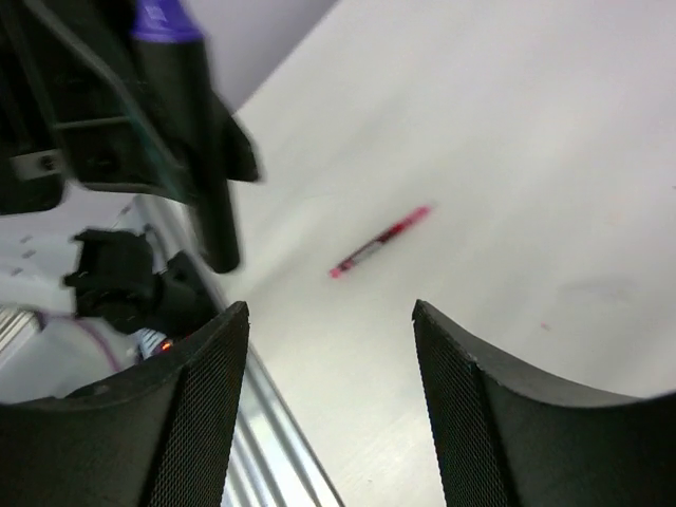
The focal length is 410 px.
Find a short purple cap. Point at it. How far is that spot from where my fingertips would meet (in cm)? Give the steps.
Where the fingertips would meet: pixel (330, 312), depth ≈ 14.9 cm
Short purple cap: pixel (163, 20), depth ≈ 10.0 cm
Forward = object depth - fingertip depth = 10.0 - 14.9 = -4.9 cm
Right of the fingertips ≈ -4.1 cm
Down from the fingertips ≈ -7.8 cm
Total distance = sqrt(forward^2 + right^2 + down^2) = sqrt((-4.9)^2 + (-4.1)^2 + (-7.8)^2) = 10.1 cm
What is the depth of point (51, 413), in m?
0.046
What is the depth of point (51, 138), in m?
0.159
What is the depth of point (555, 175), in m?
0.345
